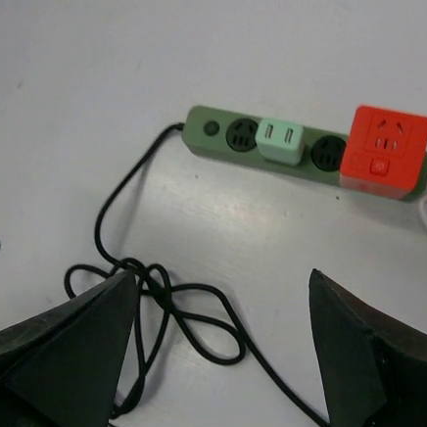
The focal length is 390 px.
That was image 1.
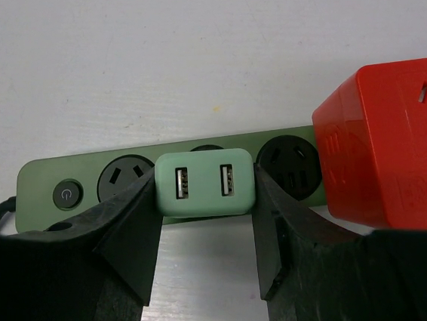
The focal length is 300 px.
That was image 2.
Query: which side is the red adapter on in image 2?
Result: right
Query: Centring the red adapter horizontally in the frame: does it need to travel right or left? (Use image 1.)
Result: left
